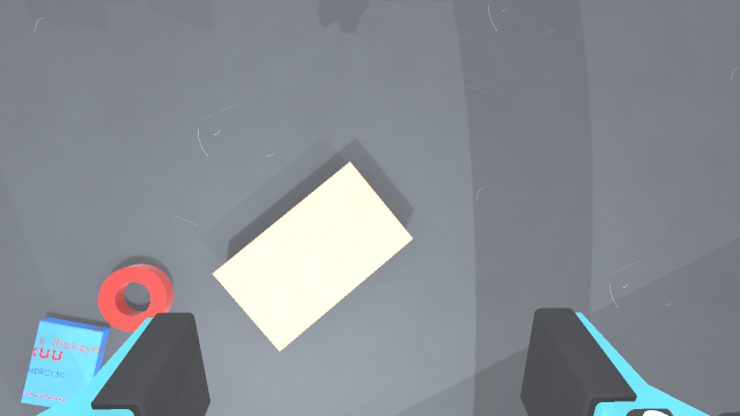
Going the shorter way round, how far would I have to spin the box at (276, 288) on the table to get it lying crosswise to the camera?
40 deg.
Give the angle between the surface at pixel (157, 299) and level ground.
0 deg.
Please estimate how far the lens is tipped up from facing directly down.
6 deg.
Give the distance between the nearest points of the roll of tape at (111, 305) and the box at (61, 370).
0.012 m.
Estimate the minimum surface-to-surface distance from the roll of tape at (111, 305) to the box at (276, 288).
0.055 m.
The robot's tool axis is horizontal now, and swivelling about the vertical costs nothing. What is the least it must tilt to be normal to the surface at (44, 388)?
90 deg.
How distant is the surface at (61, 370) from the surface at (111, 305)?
0.075 m.
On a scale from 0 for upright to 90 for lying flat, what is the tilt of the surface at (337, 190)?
90 deg.
